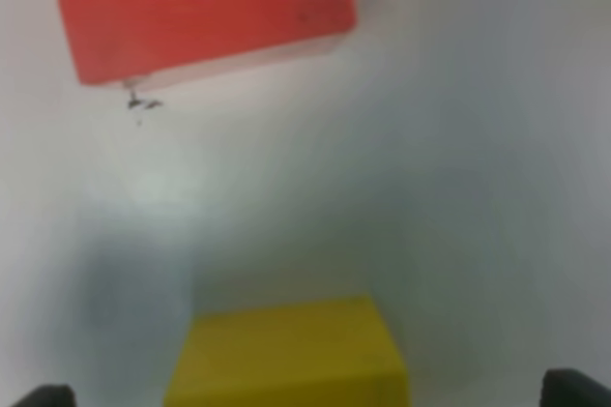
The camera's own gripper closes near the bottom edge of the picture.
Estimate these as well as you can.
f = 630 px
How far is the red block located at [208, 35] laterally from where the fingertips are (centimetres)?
I'd say 1.3 cm left.
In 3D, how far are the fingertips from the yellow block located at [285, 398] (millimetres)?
Looks like 19 mm.
